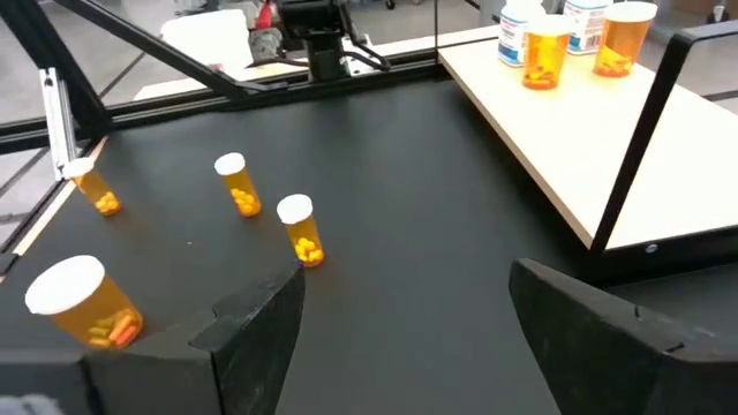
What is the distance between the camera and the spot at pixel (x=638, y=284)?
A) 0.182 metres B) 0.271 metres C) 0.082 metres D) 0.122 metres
B) 0.271 metres
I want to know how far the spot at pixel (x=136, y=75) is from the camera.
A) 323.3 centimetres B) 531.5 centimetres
A) 323.3 centimetres
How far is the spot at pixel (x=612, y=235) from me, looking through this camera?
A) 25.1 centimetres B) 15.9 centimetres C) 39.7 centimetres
A) 25.1 centimetres
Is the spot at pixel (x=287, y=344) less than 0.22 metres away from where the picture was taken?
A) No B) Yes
B) Yes
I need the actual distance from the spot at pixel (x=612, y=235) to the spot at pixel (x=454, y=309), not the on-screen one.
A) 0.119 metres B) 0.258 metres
A) 0.119 metres
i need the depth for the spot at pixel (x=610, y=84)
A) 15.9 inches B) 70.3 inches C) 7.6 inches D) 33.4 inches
A) 15.9 inches
